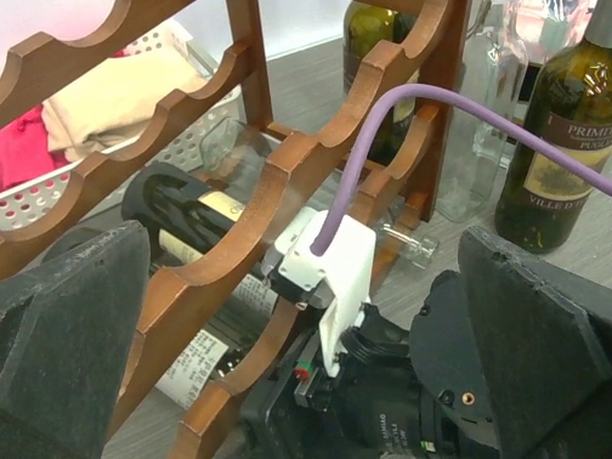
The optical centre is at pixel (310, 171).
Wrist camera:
camera frame (x forward, y left, z up): where is the olive-green wine bottle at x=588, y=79 relative to the fingertip point, in millimeters?
[231, -205, 85]

Assuming camera axes x forward, y left, z up, what's the position vector of the pale printed label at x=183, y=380 with respect to the gripper fingertips, in millimeters?
[223, 88, -131]

